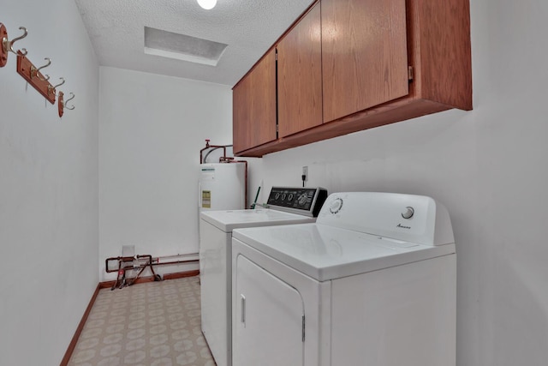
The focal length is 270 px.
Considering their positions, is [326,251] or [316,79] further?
[316,79]

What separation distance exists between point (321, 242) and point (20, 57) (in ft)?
4.93

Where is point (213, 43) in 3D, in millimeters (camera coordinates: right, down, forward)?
(-647, -1496, 2850)

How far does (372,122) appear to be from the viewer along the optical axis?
1.33 m

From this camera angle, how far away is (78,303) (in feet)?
7.02

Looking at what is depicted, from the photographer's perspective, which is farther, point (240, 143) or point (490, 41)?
point (240, 143)

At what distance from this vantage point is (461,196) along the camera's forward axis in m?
1.06

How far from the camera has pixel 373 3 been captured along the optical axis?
3.46 ft

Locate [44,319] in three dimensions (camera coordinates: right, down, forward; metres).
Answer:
(-1.22, 0.72, 1.41)

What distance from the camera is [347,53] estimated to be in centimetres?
120

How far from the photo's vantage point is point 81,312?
7.35ft

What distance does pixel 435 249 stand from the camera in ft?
3.08

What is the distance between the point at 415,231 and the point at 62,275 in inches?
82.6

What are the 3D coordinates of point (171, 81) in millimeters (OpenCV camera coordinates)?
(-1360, -1354, 3533)

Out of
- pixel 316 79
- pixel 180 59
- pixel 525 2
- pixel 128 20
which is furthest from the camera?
pixel 180 59

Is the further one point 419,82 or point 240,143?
point 240,143

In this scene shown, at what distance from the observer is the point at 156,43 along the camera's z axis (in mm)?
2838

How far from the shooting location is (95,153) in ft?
9.77

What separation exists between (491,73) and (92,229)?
342 cm

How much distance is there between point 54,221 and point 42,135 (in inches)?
20.6

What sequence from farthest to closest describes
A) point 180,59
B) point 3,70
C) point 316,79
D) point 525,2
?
point 180,59 → point 316,79 → point 3,70 → point 525,2

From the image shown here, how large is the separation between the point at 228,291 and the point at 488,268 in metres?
1.18

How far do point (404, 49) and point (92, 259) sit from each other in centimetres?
329
